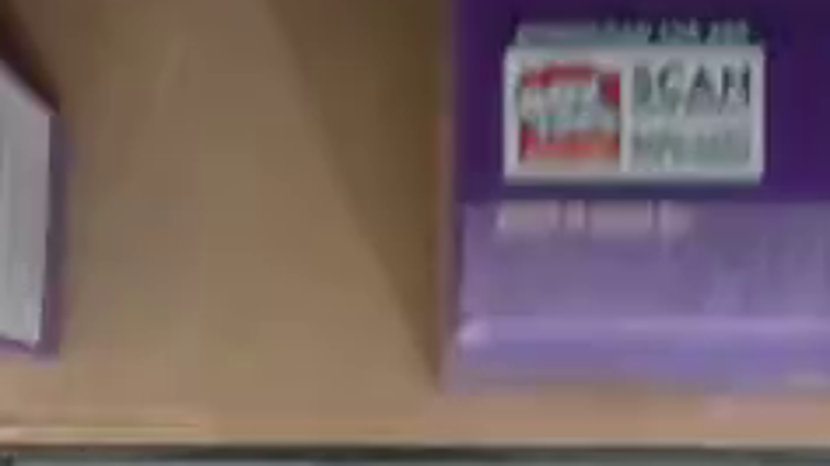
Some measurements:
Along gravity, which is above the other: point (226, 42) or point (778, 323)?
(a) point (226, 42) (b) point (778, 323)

b

